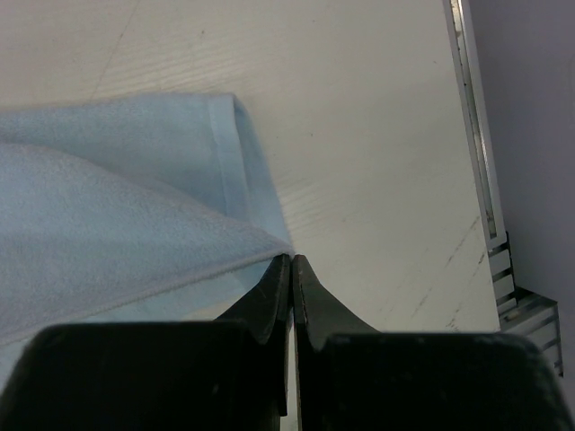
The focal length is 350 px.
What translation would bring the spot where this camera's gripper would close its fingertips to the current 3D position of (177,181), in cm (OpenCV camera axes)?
(-7.8, -4.5, 9.1)

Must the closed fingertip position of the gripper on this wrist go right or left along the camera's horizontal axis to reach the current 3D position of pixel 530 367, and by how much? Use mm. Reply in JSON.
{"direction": "right", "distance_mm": 23}

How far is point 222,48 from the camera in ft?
0.757

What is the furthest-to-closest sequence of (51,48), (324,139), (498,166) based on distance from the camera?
(498,166), (324,139), (51,48)

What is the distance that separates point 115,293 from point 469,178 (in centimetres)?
29.4

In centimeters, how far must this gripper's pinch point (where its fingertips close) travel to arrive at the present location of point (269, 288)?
4.6

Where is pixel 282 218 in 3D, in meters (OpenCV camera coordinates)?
(-0.009, -0.002, 0.265)

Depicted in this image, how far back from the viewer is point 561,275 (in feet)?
1.115

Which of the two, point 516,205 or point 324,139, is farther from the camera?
point 516,205

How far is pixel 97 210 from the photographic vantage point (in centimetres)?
22.1

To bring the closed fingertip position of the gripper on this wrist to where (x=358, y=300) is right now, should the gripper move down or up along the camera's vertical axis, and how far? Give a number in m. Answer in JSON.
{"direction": "down", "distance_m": 0.050}

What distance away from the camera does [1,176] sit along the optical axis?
203 mm

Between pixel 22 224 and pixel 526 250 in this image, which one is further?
pixel 526 250

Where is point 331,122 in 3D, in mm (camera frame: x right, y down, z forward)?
(27, -73, 262)

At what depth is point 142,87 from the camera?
0.223 meters

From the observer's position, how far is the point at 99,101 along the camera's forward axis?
0.714 feet

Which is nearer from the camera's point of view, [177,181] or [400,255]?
[177,181]

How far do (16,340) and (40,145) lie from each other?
0.127 m

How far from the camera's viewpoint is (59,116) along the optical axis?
8.26 inches

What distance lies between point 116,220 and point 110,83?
0.085 metres

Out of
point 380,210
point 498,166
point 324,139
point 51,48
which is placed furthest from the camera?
point 498,166

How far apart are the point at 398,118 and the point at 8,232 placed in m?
0.278

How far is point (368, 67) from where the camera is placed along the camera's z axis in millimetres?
261

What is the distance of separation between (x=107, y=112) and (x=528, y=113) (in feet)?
1.082

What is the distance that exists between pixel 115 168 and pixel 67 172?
27 millimetres

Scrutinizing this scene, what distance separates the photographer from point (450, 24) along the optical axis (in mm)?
281

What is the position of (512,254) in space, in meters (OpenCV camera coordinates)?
(0.230, 0.035, 0.370)
